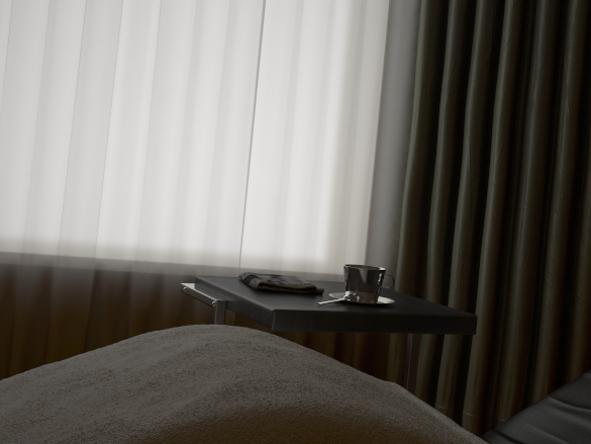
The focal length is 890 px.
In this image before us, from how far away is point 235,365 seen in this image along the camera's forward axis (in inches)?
49.9

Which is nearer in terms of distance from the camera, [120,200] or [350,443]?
[350,443]

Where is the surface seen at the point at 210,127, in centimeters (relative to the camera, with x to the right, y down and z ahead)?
(-27, -30, 287)

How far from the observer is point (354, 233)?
303cm

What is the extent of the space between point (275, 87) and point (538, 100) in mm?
844

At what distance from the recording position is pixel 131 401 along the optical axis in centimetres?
118

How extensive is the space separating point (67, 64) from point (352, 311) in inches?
54.0

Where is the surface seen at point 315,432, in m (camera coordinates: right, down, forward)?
(0.02, 0.25, 1.06)

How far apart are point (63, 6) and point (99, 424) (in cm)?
189

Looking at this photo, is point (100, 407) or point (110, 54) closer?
point (100, 407)

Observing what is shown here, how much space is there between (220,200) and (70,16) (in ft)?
2.41

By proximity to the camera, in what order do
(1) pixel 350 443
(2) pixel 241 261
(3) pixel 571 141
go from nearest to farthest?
(1) pixel 350 443
(3) pixel 571 141
(2) pixel 241 261

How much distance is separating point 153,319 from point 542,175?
1.30 m

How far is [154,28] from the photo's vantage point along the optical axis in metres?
2.81

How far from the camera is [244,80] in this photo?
2.87m

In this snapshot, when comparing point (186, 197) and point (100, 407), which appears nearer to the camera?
point (100, 407)

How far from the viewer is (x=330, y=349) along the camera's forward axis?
2.99m

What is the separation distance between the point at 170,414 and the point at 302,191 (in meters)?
1.92

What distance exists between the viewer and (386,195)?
303 cm

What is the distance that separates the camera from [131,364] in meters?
1.37

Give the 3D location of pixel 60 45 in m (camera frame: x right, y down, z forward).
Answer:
(-0.72, -0.54, 2.72)

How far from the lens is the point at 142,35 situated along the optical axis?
2.78m

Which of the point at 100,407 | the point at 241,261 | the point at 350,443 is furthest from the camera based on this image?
the point at 241,261
